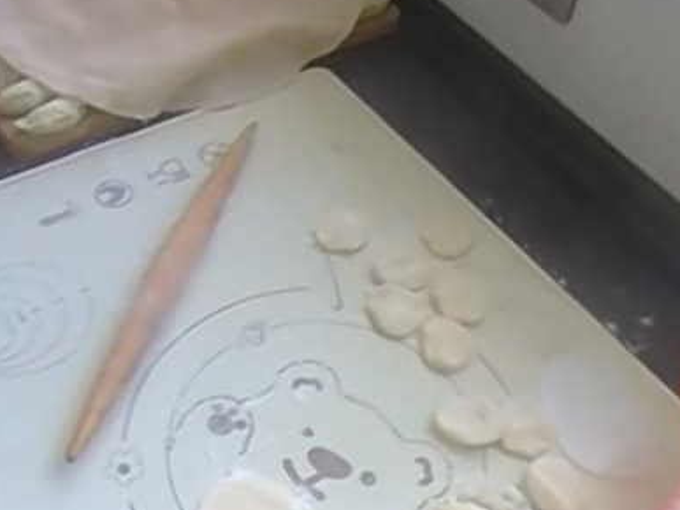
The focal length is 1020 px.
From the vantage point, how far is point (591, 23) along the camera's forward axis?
84.7 cm

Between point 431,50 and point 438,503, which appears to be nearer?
point 438,503

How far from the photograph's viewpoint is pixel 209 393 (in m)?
0.687

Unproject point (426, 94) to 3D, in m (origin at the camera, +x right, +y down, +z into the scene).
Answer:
(0.082, -0.154, 0.978)

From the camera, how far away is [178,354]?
706 mm

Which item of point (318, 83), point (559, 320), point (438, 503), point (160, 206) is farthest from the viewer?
point (318, 83)

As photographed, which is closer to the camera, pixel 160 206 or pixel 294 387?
pixel 294 387

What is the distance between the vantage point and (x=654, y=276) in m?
0.792

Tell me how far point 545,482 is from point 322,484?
5.69 inches

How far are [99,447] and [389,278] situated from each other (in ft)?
0.830

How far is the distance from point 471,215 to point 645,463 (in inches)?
9.77

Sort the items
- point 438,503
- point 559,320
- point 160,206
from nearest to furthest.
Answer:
point 438,503 < point 559,320 < point 160,206

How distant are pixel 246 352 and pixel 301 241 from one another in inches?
4.58

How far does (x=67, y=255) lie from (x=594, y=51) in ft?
1.507

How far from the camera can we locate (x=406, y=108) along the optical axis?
97.5cm

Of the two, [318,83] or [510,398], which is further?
[318,83]

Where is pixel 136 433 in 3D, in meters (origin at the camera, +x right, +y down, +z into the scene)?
(-0.132, 0.116, 0.655)

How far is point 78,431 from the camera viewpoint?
0.641 meters

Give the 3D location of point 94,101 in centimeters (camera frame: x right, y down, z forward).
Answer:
(-21.1, -13.2, 86.8)

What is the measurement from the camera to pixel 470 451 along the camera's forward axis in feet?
2.205

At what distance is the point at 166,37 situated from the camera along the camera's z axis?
0.926 m

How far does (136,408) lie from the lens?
0.667m

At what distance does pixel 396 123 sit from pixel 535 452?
401mm
